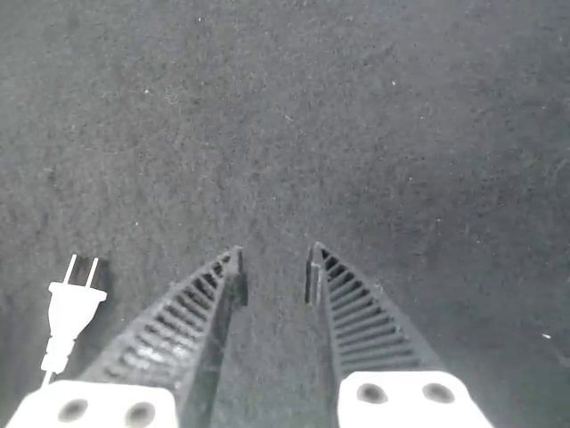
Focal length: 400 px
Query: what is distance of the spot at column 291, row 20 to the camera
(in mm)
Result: 198 millimeters
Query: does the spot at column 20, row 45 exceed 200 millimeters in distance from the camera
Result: yes
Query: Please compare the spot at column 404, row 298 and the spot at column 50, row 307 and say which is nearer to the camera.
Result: the spot at column 404, row 298
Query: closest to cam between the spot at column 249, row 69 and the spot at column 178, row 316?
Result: the spot at column 178, row 316
